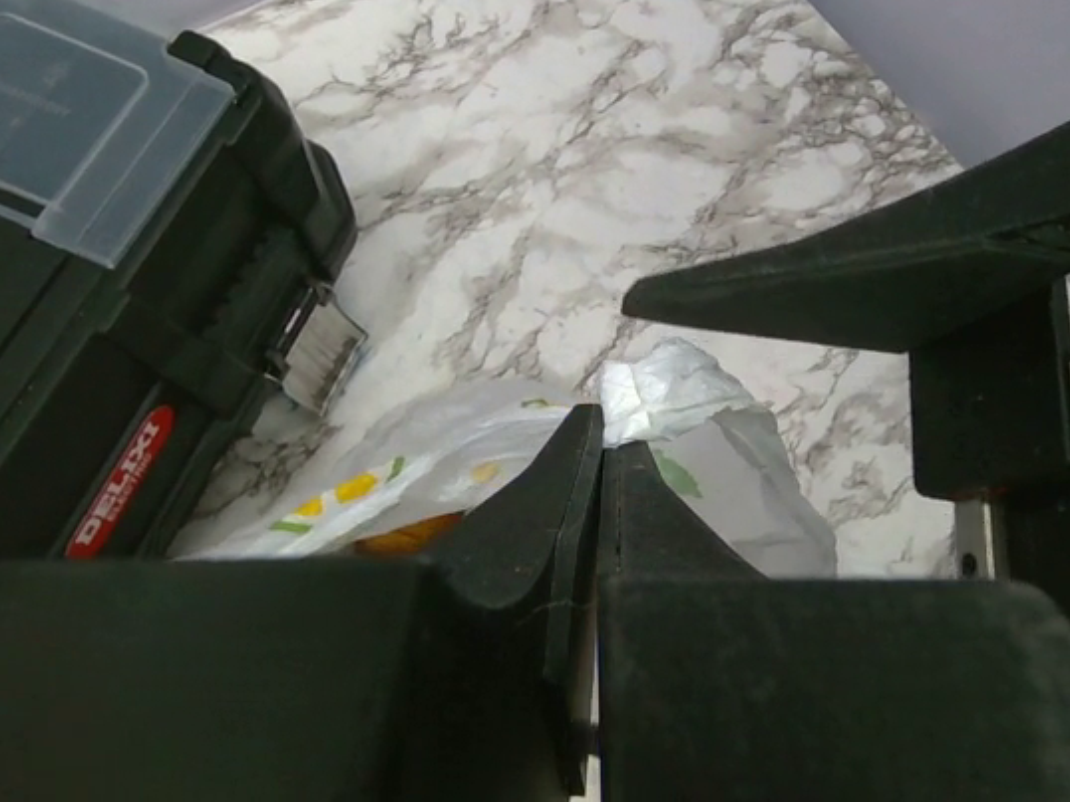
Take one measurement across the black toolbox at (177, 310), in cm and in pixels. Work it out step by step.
Real size ≈ 24.9 cm
Edges: (177, 38), (177, 532)
Size in the image = 532 - 38 = 494 px
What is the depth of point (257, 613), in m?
0.032
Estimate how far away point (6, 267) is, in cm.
32.0
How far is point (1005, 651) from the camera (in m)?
0.032
